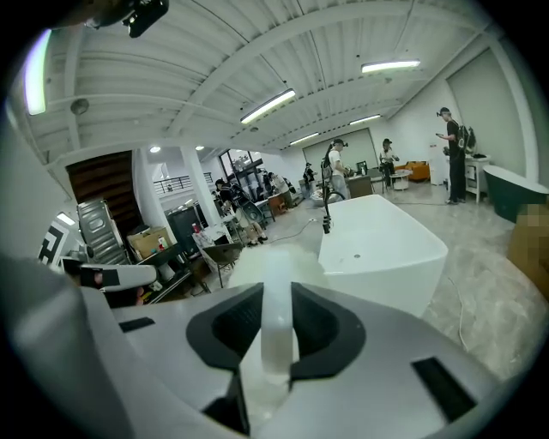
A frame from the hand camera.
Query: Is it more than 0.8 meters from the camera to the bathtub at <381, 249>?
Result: yep
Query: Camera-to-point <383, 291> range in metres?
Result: 0.51 meters
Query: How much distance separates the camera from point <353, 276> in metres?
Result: 0.55 meters
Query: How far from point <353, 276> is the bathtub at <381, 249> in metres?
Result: 0.94 meters
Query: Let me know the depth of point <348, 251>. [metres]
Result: 1.36 meters
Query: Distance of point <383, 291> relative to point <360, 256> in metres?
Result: 0.77 meters
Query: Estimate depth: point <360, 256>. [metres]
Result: 1.20 meters
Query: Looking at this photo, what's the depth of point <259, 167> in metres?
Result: 6.69 meters
